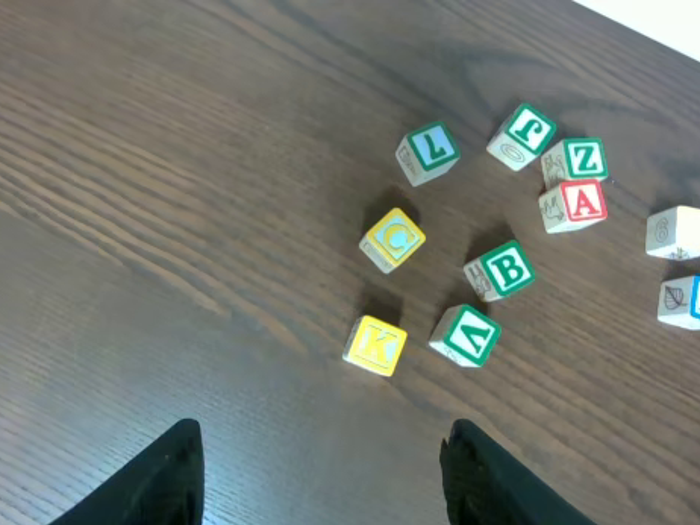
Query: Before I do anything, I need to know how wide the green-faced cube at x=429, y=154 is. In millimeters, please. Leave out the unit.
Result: 40
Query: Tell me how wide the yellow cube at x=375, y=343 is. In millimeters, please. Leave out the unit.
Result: 33
